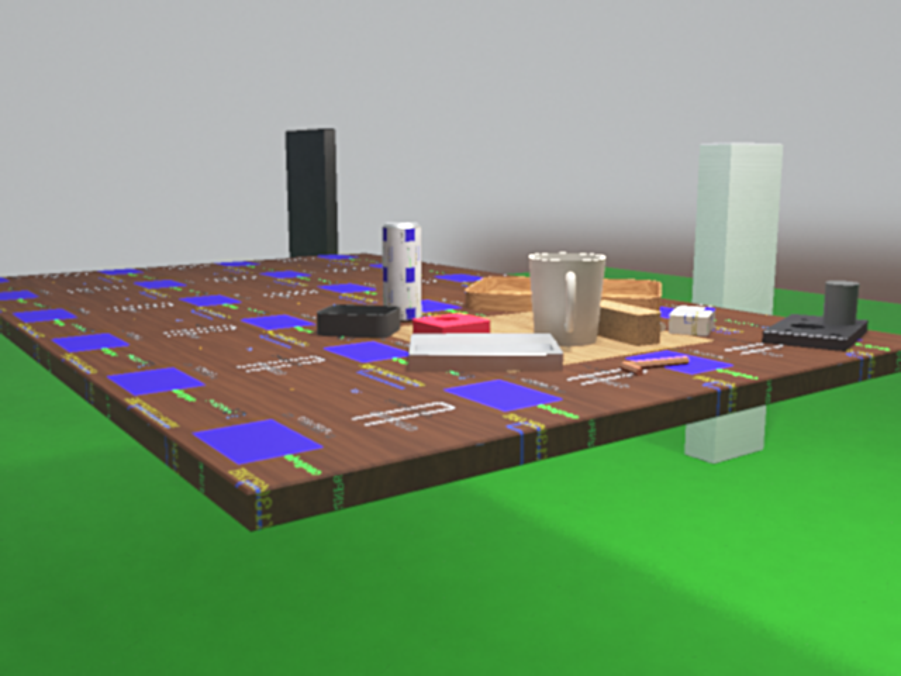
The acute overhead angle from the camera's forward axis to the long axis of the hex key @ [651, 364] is 68 degrees.
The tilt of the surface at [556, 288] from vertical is 5 degrees.
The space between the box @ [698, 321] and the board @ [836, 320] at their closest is 0.069 m.
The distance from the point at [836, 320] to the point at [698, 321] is 0.169 m.
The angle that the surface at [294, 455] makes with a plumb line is 90 degrees.
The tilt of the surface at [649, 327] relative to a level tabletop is 90 degrees.
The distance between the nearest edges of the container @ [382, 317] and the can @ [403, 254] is 0.037 m.
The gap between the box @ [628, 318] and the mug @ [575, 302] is 0.012 m.
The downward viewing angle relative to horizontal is 11 degrees.
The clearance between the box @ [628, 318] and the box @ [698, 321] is 0.053 m.
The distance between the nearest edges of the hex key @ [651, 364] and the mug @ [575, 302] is 0.103 m.
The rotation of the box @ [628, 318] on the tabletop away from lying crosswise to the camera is 62 degrees.
